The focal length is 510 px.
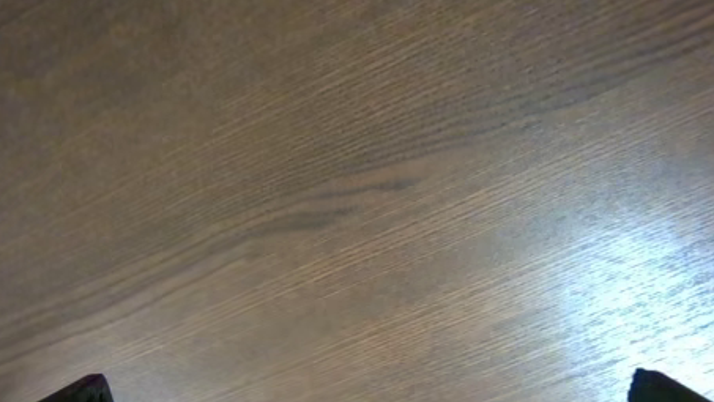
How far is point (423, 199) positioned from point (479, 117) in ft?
0.175

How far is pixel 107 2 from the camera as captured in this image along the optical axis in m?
0.269

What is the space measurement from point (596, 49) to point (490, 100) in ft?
0.191

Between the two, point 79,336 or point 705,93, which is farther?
point 79,336

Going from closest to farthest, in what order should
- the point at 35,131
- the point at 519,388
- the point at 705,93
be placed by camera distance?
1. the point at 705,93
2. the point at 35,131
3. the point at 519,388

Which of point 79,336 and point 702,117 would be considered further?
point 79,336

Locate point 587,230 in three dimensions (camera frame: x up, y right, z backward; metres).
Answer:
(-0.017, 0.129, -0.284)

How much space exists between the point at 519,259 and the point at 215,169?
0.179 m

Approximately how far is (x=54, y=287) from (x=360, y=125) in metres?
0.209

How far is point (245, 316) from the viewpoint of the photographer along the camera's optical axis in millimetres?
306

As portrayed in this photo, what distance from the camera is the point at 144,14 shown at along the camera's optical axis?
26.9cm

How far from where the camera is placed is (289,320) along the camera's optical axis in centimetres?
30.5

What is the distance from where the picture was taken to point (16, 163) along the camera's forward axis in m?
0.291

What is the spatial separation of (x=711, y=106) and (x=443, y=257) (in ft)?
0.528

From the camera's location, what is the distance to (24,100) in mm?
282

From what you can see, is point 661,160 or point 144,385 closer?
point 661,160

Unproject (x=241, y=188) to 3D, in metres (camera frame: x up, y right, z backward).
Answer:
(0.007, -0.064, -0.288)

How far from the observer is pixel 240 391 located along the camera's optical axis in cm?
31.8

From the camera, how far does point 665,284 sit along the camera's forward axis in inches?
11.36

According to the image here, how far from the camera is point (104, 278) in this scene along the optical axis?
0.304 m

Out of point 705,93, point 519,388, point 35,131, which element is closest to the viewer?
point 705,93

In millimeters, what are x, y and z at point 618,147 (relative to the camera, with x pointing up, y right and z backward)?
(29, 140, -273)

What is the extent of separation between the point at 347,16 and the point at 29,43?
171 mm
